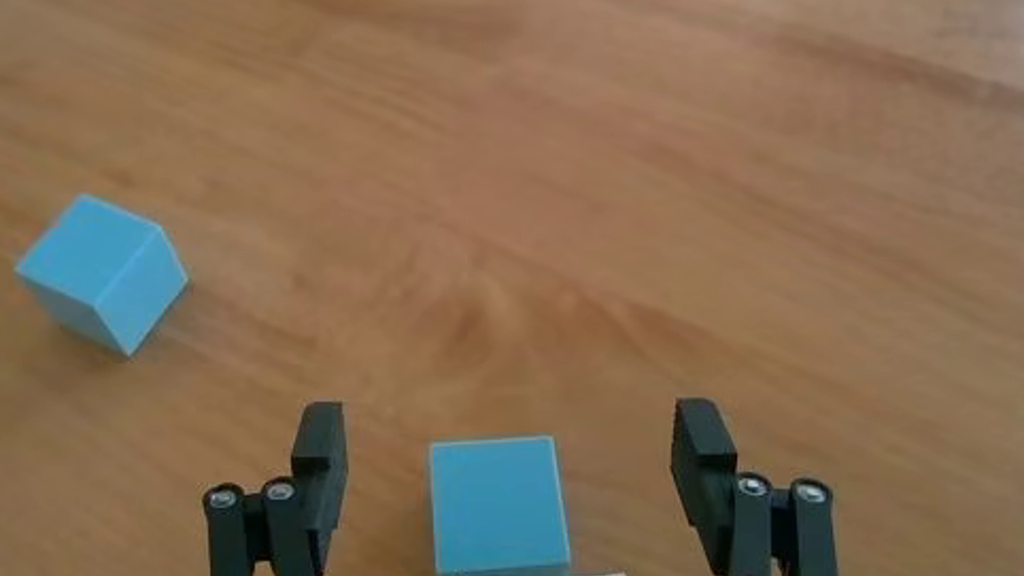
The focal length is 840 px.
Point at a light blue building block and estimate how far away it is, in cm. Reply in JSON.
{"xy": [107, 273], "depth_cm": 23.3}
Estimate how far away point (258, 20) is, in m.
0.346
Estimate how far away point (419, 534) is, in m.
0.217
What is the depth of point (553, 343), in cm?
25.1
